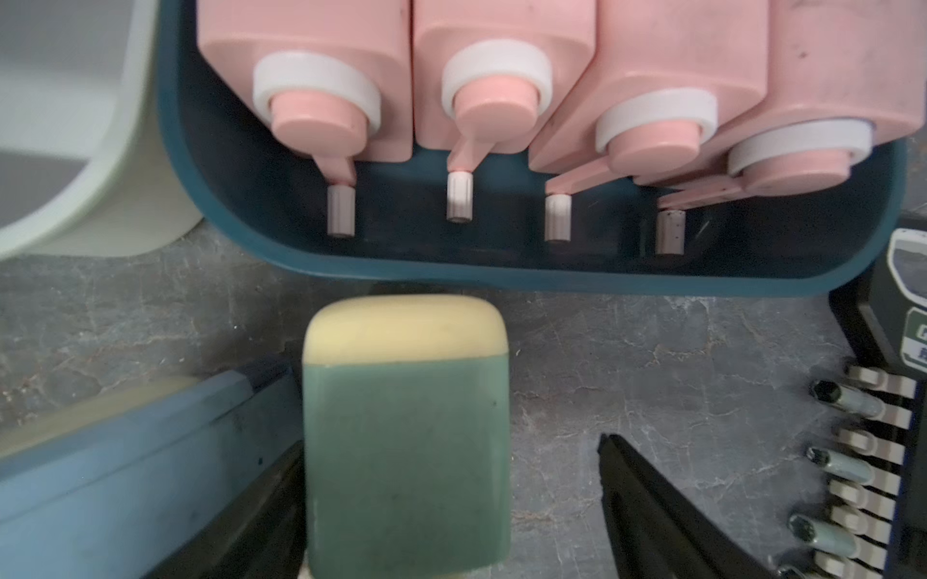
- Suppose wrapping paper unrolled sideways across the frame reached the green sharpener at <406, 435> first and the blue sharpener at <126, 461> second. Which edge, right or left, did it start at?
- right
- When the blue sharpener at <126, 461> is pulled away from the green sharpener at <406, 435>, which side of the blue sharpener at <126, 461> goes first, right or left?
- left
